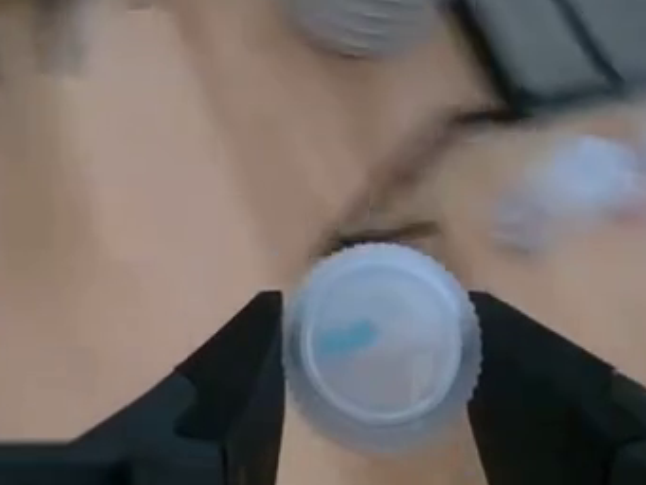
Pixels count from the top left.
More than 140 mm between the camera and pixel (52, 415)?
yes
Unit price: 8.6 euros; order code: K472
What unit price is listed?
8.6 euros
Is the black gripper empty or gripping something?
Gripping something
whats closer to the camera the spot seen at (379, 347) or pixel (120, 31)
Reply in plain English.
Looks like the spot seen at (379, 347).
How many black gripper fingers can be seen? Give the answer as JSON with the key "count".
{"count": 2}
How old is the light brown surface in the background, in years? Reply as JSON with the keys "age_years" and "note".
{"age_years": null, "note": "The photo can't show how old the surface is."}
